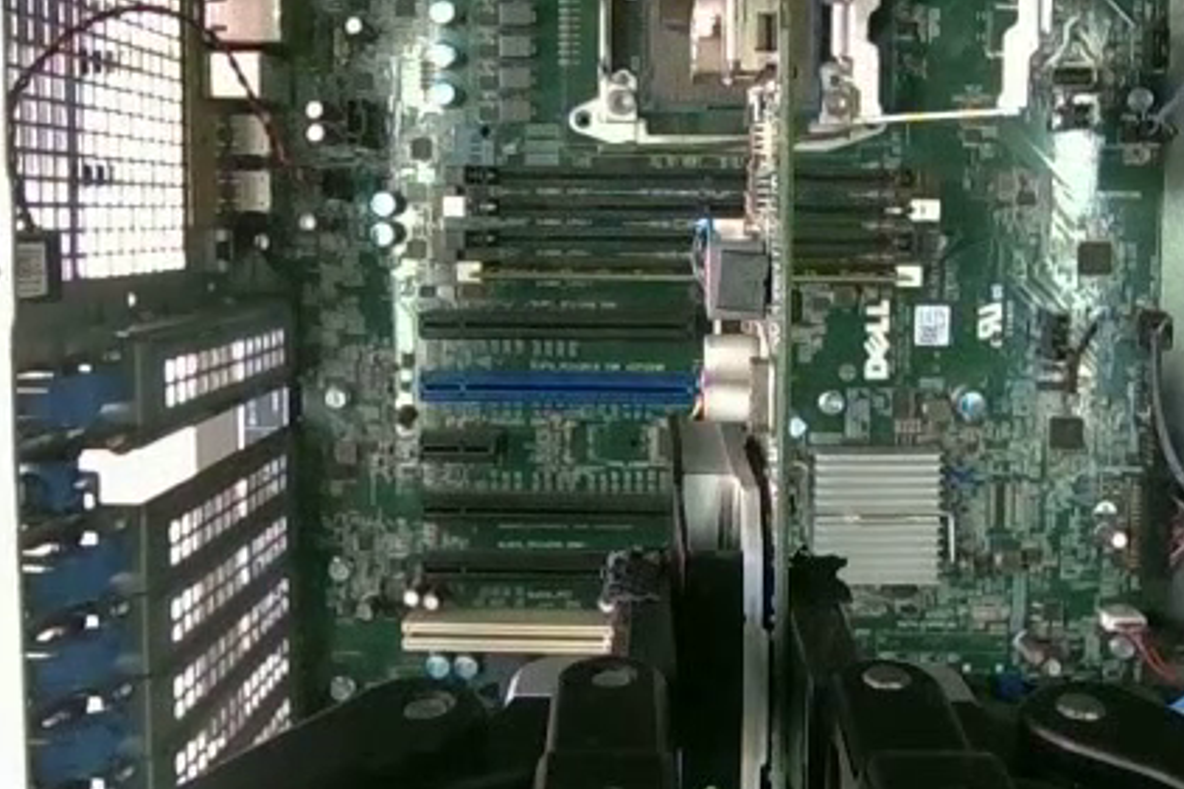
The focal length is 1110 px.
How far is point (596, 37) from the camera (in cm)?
36.0
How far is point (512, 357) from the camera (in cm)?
36.6
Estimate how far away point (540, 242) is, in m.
0.36
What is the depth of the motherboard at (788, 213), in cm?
35.9
